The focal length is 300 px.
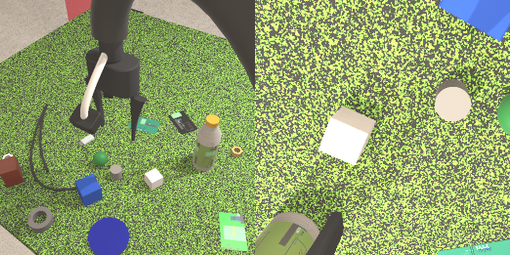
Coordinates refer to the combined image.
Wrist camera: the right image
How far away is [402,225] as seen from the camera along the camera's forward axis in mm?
318

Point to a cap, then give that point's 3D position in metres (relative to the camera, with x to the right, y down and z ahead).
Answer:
(452, 100), at (0.056, -0.022, 0.230)

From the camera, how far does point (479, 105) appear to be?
0.255m

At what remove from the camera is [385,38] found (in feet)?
0.827

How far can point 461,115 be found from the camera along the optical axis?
9.17 inches

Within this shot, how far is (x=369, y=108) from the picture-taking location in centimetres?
27.8

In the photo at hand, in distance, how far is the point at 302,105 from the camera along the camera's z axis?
290mm

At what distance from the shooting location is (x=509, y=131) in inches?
8.89

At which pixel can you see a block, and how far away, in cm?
(347, 135), 25.5 cm
